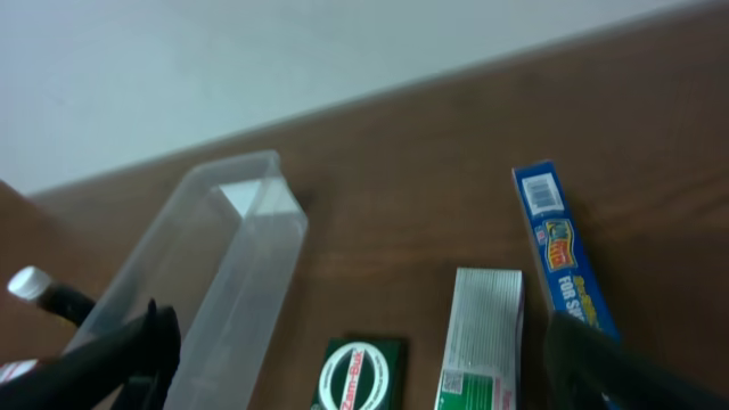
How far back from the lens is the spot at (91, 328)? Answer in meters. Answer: Depth: 0.325 meters.
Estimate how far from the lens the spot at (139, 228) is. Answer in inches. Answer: The depth is 23.0 inches.
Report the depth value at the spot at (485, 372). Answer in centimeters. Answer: Somewhere near 24.1 centimeters.
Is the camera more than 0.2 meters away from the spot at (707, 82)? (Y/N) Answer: Y
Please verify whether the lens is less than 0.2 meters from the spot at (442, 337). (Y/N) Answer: N
